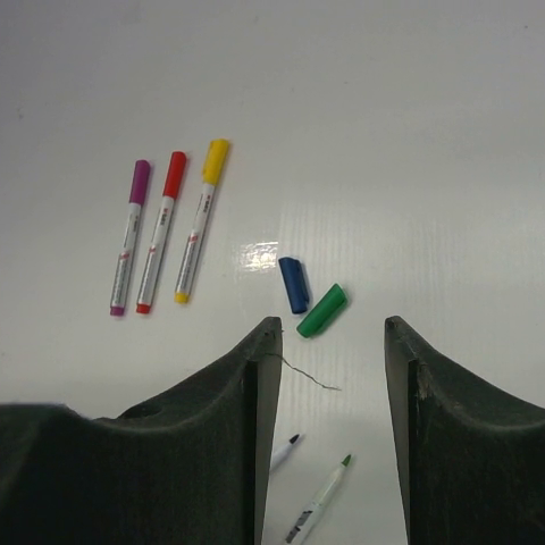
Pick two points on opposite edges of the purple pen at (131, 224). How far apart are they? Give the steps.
True size ≈ 14.0 cm
Edges: (115, 314), (144, 160)
Apparent size = √((144 − 115)² + (314 − 160)²) = 157 px
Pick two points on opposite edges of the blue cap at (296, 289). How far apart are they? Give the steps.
True size ≈ 4.0 cm
Edges: (288, 258), (303, 312)
Apparent size = √((303 − 288)² + (312 − 258)²) = 56 px
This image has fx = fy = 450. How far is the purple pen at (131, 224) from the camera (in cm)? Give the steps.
Distance = focal length × true size / apparent size = 450 × 14.0 / 157 = 40.1 cm
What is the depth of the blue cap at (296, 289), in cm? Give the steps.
Distance = focal length × true size / apparent size = 450 × 4.0 / 56 = 32.1 cm
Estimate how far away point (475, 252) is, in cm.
28.1
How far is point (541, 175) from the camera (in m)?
0.28
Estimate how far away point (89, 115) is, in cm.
46.2
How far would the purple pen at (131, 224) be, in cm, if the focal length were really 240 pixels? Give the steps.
Distance = focal length × true size / apparent size = 240 × 14.0 / 157 = 21.4 cm
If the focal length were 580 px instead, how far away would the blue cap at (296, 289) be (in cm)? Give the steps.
Distance = focal length × true size / apparent size = 580 × 4.0 / 56 = 41.4 cm
